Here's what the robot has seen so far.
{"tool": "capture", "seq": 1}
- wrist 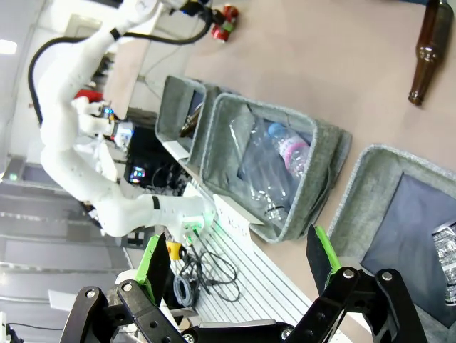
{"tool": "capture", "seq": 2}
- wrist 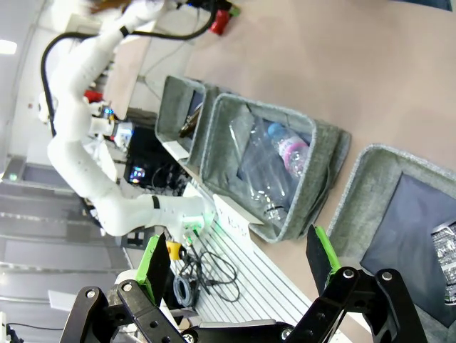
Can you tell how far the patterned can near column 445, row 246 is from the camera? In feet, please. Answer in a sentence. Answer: Its depth is about 0.8 feet.
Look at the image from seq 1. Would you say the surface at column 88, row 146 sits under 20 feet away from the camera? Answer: Yes
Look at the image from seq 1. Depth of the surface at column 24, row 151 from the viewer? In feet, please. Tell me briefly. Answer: About 13.8 feet.
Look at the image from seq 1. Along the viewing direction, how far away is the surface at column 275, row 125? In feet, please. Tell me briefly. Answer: 1.8 feet.
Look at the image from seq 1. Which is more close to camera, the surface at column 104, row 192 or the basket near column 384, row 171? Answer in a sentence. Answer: The basket near column 384, row 171 is closer.
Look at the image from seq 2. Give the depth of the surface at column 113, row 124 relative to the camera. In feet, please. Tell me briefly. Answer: Maybe 5.9 feet.
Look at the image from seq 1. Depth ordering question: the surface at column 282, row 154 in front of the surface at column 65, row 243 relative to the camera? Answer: Yes
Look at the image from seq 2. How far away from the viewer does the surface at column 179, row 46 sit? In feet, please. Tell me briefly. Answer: About 6.0 feet.
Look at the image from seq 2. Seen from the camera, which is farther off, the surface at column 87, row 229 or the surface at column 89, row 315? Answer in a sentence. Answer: The surface at column 87, row 229 lies farther out.
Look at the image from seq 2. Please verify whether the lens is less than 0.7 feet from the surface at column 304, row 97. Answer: No
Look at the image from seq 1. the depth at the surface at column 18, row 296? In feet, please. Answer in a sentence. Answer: The depth is 7.2 feet.
